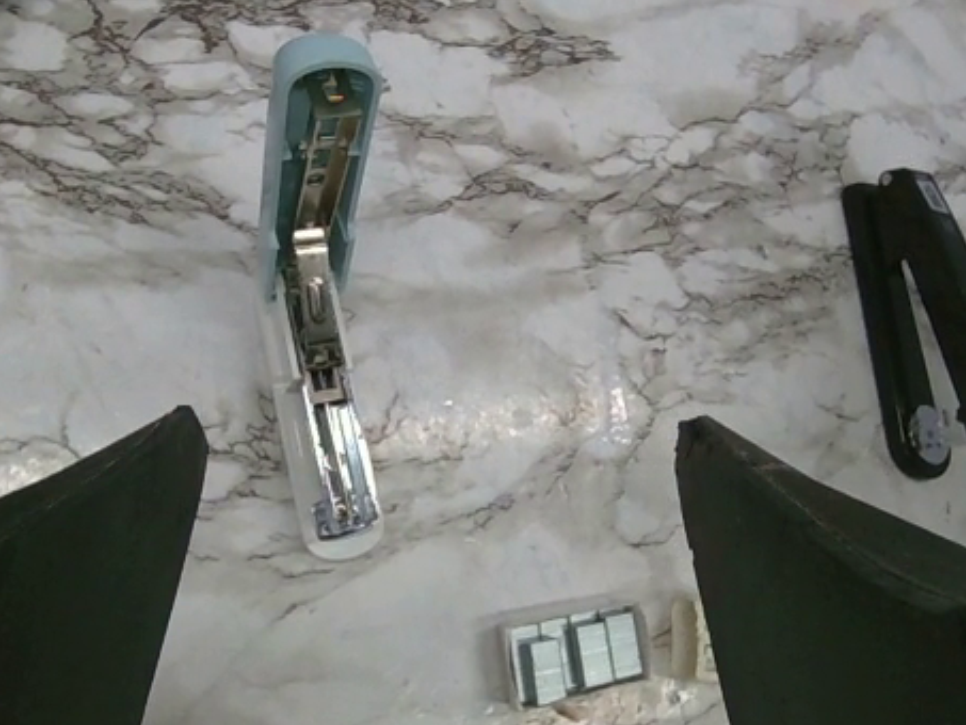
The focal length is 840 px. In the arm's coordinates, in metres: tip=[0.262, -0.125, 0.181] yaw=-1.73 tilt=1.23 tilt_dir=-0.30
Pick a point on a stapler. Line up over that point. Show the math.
Stapler: pixel (327, 84)
Spot straight below the gripper: (289, 523)
Error right in the picture: about -0.014 m, ignoring height (the point only appears right of the landing spot because of the viewpoint)
Error up in the picture: about 0.106 m
Picture right, in the arm's axes = (cos(yaw), sin(yaw)) = (cos(-1.73), sin(-1.73)) = (-0.159, -0.987)
Picture up, in the arm's axes = (-sin(yaw), cos(yaw)) = (0.987, -0.159)
Move = error right * picture right + error up * picture up = -0.014 * (-0.159, -0.987) + 0.106 * (0.987, -0.159) = (0.107, -0.003) m
Goal = tip + move = (0.262, -0.125) + (0.107, -0.003) = (0.369, -0.128) m
Distance to move = sqrt(0.107^2 + (-0.003)^2) = 0.107 m
Lined up before the move (within 0.02 m)? 0.107 >= 0.02, so no
